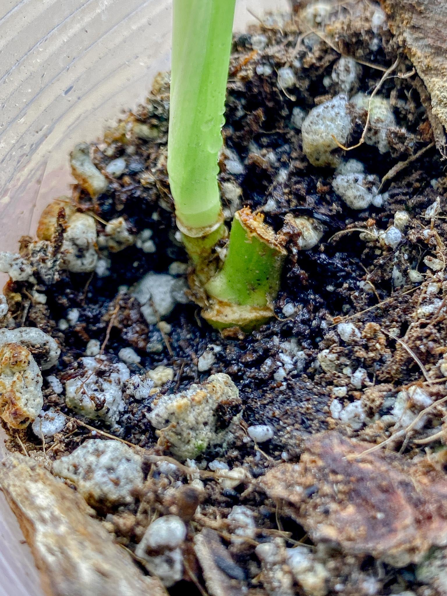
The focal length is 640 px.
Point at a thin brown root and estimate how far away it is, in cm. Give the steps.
Location: (368, 112)
Edges: (347, 150), (398, 57)
Span in pixels = √((398 - 347)² + (150 - 57)²) = 106 px
Actual span ≈ 1.6 cm
Distance from the camera = focal length · actual span / span in pixels = 640 · 1.6 / 106 = 9.7 cm
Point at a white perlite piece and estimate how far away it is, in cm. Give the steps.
Location: (193, 416)
Edges: (162, 442), (232, 381)
Span in pixels = √((232 - 162)² + (442 - 381)²) = 93 px
Actual span ≈ 1.2 cm
Distance from the camera = focal length · actual span / span in pixels = 640 · 1.2 / 93 = 8.3 cm
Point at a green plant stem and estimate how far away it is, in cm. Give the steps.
Location: (246, 275)
Edges: (232, 326), (262, 216)
Span in pixels = √((262 - 232)² + (326 - 216)²) = 114 px
Actual span ≈ 1.6 cm
Distance from the camera = focal length · actual span / span in pixels = 640 · 1.6 / 114 = 9.0 cm
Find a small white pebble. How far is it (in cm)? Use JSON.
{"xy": [165, 532], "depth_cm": 6.9}
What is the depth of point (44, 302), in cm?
9.5
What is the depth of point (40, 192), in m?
0.10
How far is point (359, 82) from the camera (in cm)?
9.8
